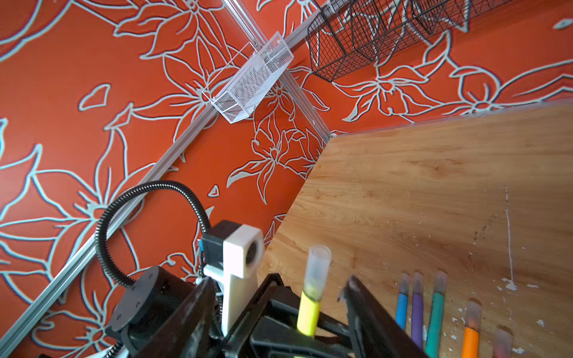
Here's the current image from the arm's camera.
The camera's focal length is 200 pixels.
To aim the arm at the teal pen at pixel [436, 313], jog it 25.2 centimeters to the right and 24.3 centimeters down.
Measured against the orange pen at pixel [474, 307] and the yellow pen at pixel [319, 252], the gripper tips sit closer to the yellow pen.
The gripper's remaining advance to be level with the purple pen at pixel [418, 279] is 18.0 centimeters.
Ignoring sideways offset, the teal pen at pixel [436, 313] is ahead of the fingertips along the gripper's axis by 12.6 centimeters.
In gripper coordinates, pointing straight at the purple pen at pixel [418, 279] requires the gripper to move down.
